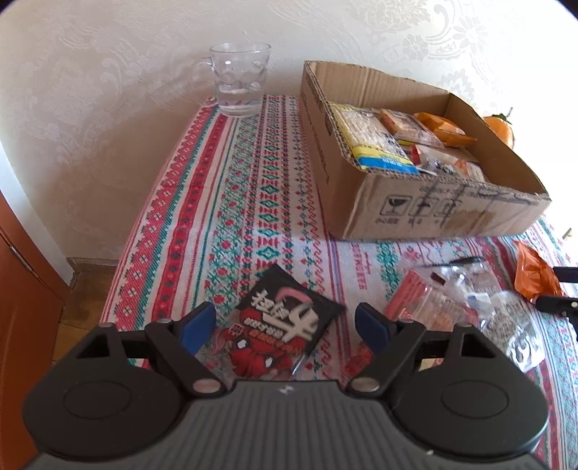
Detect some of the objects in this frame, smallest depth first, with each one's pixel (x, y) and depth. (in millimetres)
clear plastic packet: [422, 299]; 143 mm
red snack packet: [356, 363]; 148 mm
black snack packet: [280, 321]; 149 mm
cardboard box: [357, 204]; 170 mm
clear plastic packet: [370, 143]; 248 mm
clear plastic packet: [451, 162]; 253 mm
clear glass mug: [239, 69]; 275 mm
clear plastic packet: [403, 127]; 278 mm

